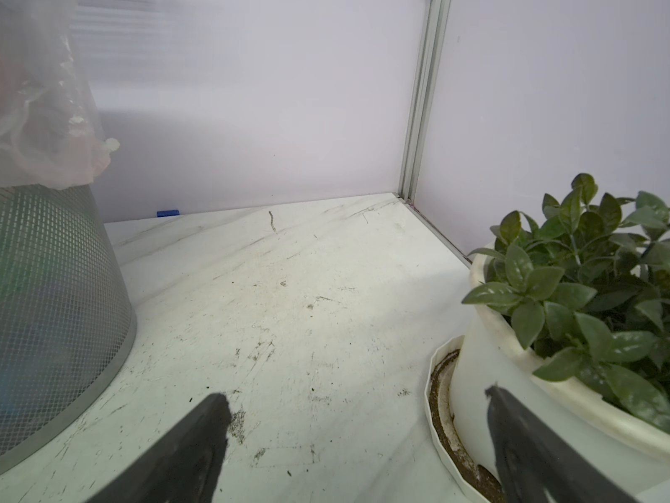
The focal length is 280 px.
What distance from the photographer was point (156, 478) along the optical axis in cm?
6.7

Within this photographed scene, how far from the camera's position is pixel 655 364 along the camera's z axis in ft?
0.41

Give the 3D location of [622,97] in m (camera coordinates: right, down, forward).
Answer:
(0.307, -0.153, 0.274)

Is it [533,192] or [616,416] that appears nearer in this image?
[616,416]

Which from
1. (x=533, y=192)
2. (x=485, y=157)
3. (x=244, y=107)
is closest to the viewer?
(x=533, y=192)

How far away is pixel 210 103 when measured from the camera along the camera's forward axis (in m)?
0.48

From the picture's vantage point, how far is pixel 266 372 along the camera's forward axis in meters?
0.29

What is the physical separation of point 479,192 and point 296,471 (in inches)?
18.10

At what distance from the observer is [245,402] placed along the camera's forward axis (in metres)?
0.27

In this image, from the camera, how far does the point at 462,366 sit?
231 mm

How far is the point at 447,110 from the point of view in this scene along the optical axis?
521 mm

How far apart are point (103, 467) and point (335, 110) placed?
0.55 meters

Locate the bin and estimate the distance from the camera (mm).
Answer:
[36, 279], 208 mm

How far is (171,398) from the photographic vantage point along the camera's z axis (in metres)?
0.27

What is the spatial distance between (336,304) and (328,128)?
0.35m

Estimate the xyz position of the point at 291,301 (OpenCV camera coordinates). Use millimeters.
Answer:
(-55, 60, 370)

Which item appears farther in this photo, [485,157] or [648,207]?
[485,157]

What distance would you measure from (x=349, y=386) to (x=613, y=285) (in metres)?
0.22
